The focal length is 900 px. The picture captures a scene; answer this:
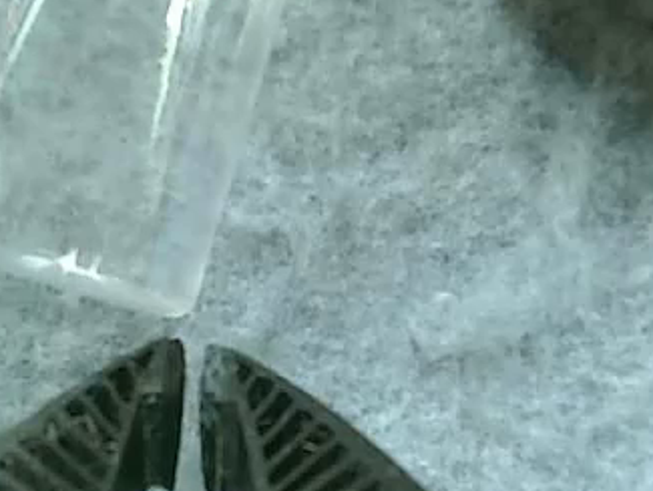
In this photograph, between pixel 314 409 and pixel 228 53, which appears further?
pixel 228 53

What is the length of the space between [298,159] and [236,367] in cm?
3.6

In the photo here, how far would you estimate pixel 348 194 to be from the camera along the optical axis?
138 millimetres

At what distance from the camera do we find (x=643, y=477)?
0.136 metres

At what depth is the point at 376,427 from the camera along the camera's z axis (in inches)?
5.34

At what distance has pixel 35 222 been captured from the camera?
13.6cm

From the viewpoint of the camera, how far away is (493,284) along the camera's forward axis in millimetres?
138

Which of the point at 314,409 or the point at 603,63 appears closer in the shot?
the point at 314,409

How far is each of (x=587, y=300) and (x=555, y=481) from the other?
0.087 feet

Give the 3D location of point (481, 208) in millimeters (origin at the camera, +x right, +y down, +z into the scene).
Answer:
(23, -6, 139)

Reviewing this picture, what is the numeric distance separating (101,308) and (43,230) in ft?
0.050

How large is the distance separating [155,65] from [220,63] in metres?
0.010

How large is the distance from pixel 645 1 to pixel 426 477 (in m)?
0.079

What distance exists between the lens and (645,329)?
0.453ft

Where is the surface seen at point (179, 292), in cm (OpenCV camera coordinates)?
(-2.2, 0.7, 13.6)

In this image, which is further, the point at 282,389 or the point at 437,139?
the point at 437,139

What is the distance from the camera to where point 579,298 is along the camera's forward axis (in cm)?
13.8

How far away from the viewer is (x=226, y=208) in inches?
5.40

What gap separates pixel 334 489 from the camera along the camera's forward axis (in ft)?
0.334

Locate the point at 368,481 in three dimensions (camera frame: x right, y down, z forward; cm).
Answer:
(0.5, 2.6, 10.1)
